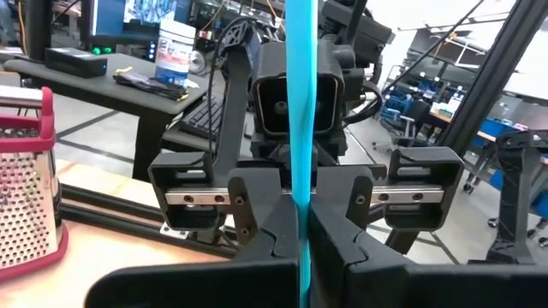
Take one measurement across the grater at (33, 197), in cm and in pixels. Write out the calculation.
Real span ≈ 24.5 cm
Endpoints: (33, 89), (33, 270)
Apparent span = 270 - 89 = 181 px
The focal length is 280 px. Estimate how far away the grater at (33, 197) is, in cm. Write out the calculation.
Distance from the camera = focal length · real span / apparent span = 280 · 24.5 / 181 = 37.9 cm
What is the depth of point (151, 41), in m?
0.929
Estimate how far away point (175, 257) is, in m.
0.490
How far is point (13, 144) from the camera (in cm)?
31.6
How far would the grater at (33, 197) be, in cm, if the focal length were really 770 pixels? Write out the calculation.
Distance from the camera = focal length · real span / apparent span = 770 · 24.5 / 181 = 104.2 cm
